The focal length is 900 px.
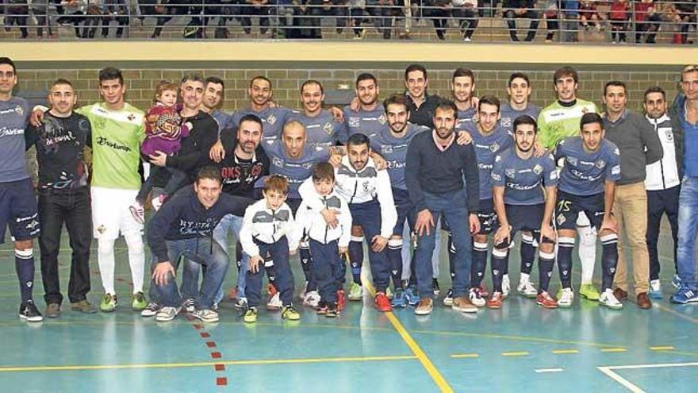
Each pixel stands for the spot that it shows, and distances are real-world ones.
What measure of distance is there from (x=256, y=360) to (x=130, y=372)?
0.90 metres

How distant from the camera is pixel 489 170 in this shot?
838cm

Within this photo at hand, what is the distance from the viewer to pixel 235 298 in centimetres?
847

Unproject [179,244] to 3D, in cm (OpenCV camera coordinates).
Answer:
(-145, 42, 775)

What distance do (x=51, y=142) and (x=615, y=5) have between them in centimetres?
1424

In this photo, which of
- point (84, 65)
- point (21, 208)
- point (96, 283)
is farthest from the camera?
point (84, 65)

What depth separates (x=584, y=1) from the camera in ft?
61.9

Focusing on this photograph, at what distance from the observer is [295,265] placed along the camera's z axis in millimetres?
10867

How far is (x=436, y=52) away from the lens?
17562mm

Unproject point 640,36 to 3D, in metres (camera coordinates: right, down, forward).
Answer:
(6.30, -3.46, 19.52)

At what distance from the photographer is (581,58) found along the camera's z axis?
1811cm

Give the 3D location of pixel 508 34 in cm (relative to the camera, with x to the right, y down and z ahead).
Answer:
(341, -346, 1928)

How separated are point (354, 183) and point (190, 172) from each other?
144cm

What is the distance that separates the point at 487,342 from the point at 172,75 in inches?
505

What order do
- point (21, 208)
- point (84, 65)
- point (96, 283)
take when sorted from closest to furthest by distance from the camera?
point (21, 208) → point (96, 283) → point (84, 65)

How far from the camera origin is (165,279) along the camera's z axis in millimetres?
7488

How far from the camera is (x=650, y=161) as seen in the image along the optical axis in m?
8.38

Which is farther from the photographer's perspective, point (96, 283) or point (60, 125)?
point (96, 283)

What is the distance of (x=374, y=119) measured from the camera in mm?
8422

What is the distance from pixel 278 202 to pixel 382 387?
2.30m

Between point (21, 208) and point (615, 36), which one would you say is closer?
point (21, 208)

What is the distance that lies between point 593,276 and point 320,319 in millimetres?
3607

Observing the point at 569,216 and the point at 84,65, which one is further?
the point at 84,65
